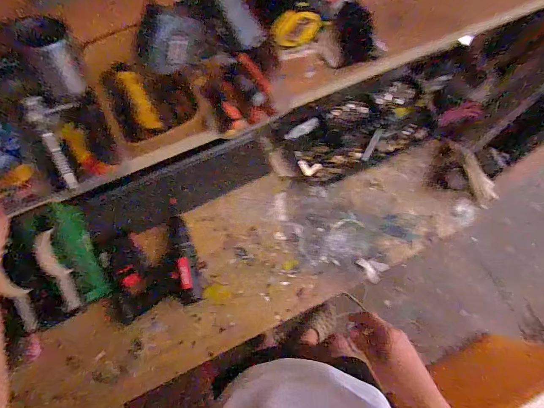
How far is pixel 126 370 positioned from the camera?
633 mm

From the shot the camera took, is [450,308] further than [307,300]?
Yes

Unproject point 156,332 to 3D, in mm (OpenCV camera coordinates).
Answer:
(-237, 264, 656)

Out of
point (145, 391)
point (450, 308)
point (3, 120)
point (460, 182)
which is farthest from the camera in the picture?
point (450, 308)

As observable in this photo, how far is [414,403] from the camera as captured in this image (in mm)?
423

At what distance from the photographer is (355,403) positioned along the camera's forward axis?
1.508 ft

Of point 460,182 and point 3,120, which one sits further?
point 460,182

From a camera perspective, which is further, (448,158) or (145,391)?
(448,158)

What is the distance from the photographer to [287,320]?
0.678 metres

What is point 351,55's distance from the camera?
0.645 meters

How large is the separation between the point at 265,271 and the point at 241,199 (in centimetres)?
16.9

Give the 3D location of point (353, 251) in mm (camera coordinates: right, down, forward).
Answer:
(183, 107, 718)

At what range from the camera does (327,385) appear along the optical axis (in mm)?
512

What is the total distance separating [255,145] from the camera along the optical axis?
721mm

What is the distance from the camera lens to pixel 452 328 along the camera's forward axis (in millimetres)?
1431

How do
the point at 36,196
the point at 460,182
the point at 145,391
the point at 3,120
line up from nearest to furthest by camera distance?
the point at 3,120, the point at 36,196, the point at 145,391, the point at 460,182

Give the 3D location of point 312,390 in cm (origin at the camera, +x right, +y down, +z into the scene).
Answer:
(6.2, 28.6, 48.8)

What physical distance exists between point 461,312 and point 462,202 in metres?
0.936

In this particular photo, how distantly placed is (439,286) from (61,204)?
1543 millimetres

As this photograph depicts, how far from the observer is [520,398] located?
999mm

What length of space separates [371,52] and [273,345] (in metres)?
0.621

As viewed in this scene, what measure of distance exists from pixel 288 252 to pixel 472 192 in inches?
16.94

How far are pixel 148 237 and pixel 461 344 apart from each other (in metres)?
1.299
